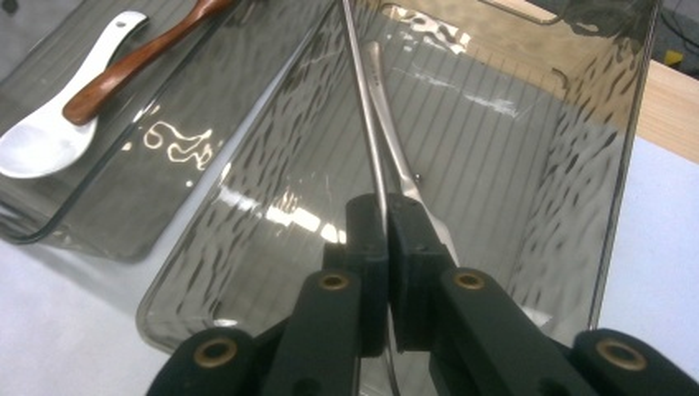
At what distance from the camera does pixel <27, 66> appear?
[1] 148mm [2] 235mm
2
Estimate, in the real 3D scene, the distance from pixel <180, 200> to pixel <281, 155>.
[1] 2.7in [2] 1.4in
1
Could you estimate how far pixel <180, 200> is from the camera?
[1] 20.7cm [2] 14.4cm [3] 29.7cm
1
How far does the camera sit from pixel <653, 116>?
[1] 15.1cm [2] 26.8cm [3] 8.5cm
2
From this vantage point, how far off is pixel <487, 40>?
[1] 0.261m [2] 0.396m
1
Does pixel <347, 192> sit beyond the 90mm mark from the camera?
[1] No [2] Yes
2
